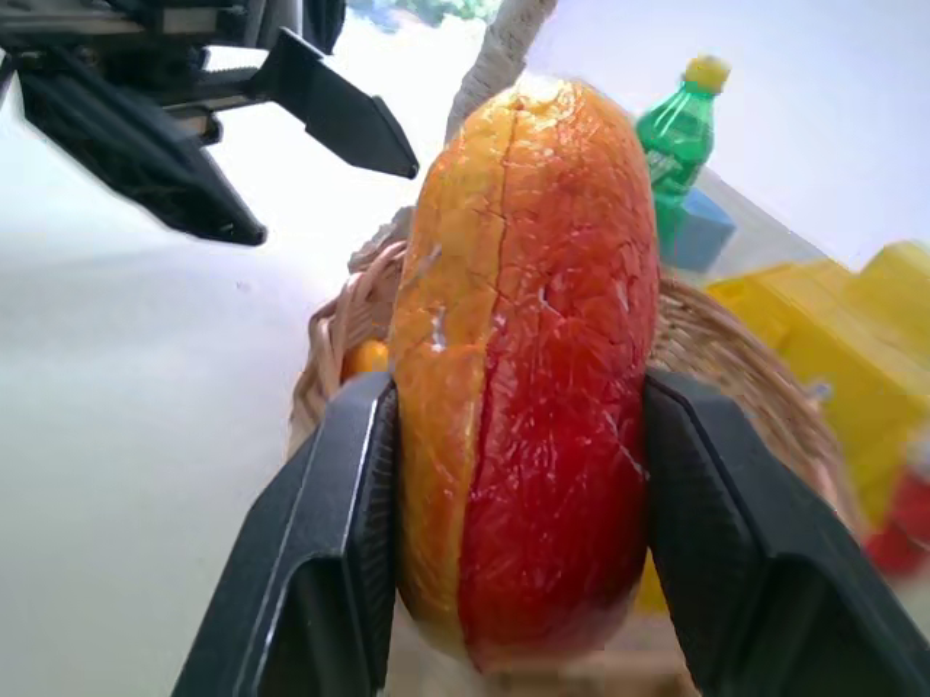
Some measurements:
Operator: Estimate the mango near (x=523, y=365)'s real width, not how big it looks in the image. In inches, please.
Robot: Something like 1.4in.
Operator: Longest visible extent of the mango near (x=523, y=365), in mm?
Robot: Maybe 90mm.
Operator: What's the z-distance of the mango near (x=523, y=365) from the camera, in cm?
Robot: The mango near (x=523, y=365) sits about 7.4cm away.
